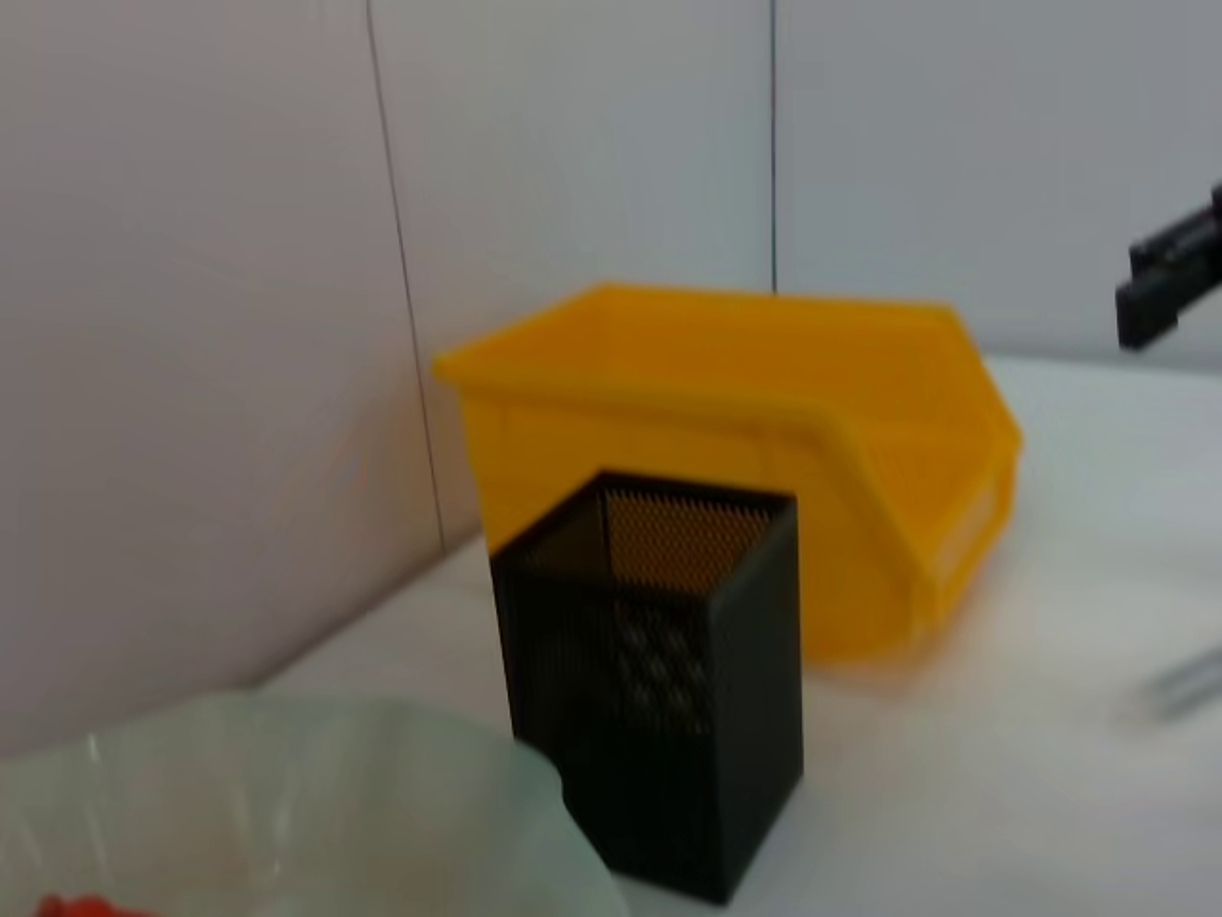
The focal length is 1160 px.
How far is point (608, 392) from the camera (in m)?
0.45
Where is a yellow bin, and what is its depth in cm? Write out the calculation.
Position in the image: (863, 409)
Endpoints: (470, 458), (1013, 492)
Span in pixels = √((1013 - 470)² + (492 - 458)²) = 544 px
True span ≈ 23.7 cm
Depth = focal length × true span / span in pixels = 1160 × 23.7 / 544 = 50.5 cm
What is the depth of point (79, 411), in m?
0.41
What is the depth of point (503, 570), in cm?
34.0
